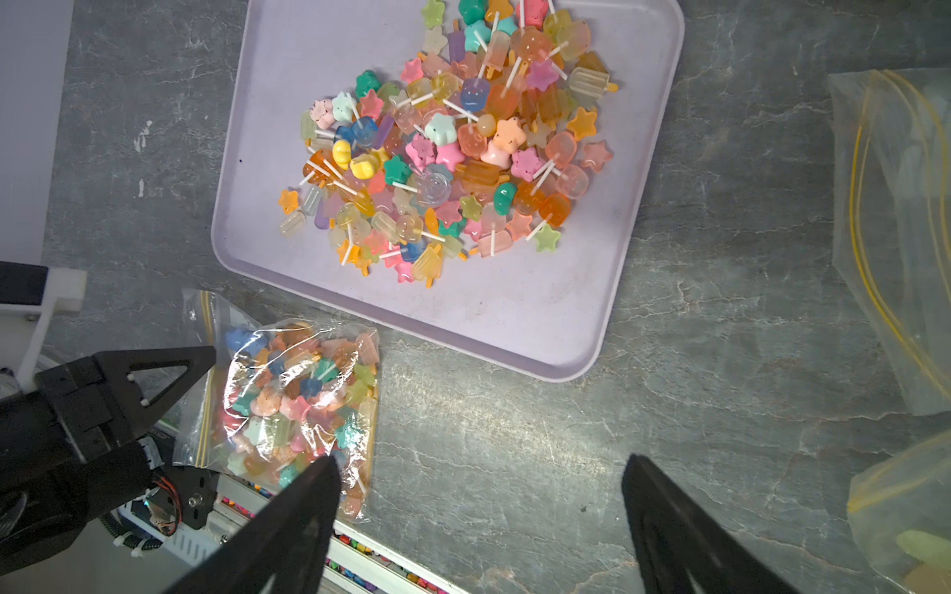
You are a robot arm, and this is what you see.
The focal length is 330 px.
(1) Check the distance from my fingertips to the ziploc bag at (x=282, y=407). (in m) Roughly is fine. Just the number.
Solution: 0.30
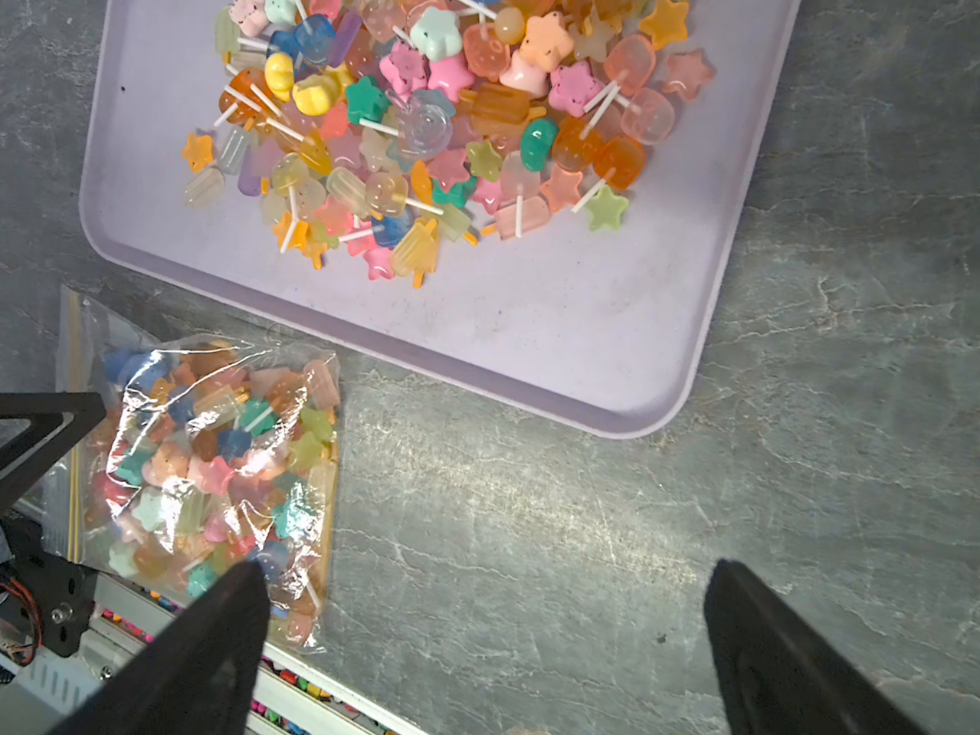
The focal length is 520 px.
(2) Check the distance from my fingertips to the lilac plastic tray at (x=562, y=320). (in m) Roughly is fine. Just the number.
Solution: 0.17
